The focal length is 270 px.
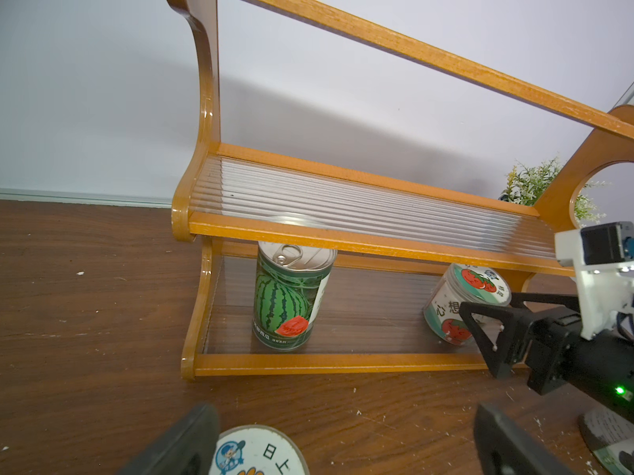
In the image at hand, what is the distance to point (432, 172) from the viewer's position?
0.579 meters

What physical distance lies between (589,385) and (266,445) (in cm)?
26.2

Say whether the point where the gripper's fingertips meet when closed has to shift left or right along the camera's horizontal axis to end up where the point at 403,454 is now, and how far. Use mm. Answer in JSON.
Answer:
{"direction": "right", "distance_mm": 81}

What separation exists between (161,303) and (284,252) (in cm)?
20.2

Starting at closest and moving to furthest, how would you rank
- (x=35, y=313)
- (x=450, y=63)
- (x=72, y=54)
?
(x=450, y=63)
(x=35, y=313)
(x=72, y=54)

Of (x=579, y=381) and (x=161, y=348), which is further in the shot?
(x=161, y=348)

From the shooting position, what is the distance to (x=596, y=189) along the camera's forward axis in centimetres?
62.1

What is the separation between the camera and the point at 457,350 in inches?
13.64

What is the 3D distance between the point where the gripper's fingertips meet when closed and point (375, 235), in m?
0.177

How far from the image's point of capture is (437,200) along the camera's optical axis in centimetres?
34.1

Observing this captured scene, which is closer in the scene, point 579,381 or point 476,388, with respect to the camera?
point 579,381

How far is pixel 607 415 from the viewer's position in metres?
0.286

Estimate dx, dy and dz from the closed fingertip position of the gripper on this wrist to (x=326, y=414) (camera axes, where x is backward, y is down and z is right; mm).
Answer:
(-183, 120, 2)

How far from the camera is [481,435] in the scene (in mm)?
76

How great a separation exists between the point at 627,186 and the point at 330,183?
2.517 ft

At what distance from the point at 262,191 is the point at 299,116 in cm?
24.5

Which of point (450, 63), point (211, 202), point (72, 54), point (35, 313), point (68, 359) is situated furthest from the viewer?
point (72, 54)

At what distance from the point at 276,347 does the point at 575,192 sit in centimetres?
43.9

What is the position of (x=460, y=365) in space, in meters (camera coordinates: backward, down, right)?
(-0.320, 0.155, 0.187)

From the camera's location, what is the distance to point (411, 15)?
0.407m

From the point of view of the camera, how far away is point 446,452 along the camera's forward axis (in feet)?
0.846

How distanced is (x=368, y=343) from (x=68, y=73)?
1.634 ft

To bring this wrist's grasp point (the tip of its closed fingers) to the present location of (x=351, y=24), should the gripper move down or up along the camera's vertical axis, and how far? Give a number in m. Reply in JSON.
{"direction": "up", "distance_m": 0.180}

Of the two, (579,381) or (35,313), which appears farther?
(35,313)

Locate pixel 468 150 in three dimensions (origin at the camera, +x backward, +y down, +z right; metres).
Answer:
(-0.562, -0.175, 0.329)

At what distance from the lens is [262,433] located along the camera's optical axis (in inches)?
7.10

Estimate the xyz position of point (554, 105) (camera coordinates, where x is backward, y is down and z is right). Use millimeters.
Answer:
(-211, -103, 198)
